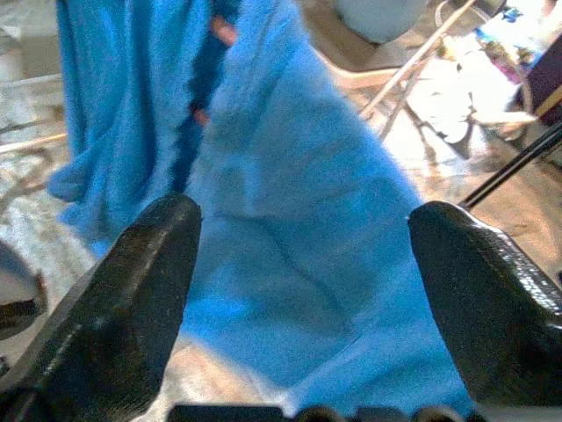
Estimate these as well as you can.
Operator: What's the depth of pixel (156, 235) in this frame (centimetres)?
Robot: 7.4
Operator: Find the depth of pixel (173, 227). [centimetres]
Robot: 8.0
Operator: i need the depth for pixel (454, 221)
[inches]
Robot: 3.3
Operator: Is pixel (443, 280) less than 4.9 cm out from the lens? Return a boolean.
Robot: False
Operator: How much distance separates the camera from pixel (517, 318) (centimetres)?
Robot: 6.2
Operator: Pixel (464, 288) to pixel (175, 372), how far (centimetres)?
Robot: 79.5
